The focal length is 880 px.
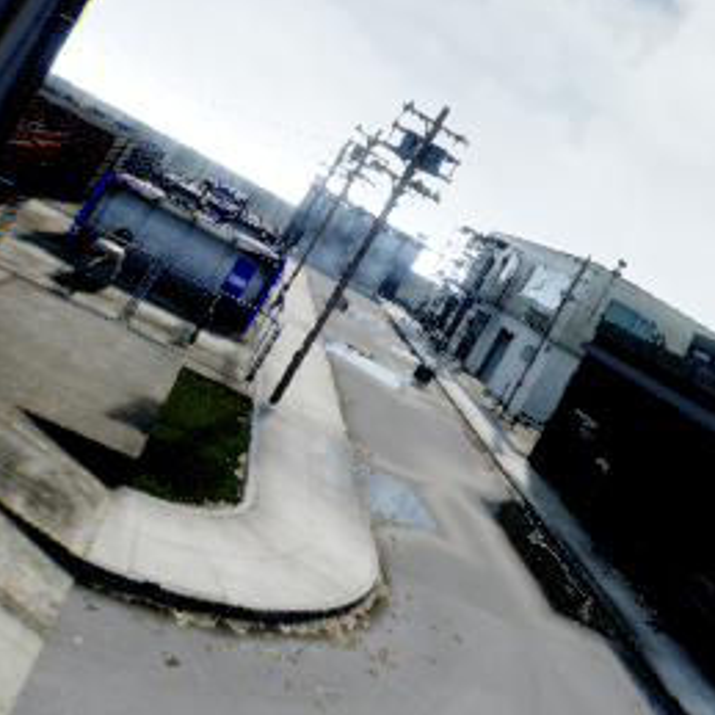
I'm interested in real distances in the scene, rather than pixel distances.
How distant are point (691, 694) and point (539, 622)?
13.2 ft

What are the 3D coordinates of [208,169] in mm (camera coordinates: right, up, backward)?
(-12358, 16660, -79527)

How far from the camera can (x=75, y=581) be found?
13772 millimetres

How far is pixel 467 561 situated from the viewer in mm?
23003

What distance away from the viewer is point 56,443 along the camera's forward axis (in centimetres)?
1637

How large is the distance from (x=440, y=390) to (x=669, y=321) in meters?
14.1

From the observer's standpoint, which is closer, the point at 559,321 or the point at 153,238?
the point at 153,238

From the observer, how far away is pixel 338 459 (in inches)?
983

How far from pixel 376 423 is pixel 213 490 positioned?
1428 centimetres

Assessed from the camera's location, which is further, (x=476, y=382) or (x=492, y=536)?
(x=476, y=382)

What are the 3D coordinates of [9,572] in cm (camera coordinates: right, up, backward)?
(-408, -250, -1271)

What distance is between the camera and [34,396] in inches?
676

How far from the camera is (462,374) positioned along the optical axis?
58586mm

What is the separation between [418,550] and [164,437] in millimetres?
6374

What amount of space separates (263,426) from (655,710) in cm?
1159

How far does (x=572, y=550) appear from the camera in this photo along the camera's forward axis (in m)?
28.6

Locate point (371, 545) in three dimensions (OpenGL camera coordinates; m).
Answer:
(0.50, -3.86, -20.08)

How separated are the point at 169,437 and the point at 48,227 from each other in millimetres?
17049

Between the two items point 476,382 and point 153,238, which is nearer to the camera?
point 153,238

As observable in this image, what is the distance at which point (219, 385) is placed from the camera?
86.4 feet

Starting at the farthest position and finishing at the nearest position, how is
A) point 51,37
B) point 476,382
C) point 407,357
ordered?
1. point 476,382
2. point 407,357
3. point 51,37

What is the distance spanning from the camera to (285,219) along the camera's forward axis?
80993mm

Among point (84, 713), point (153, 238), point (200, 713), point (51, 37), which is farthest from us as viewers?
point (153, 238)
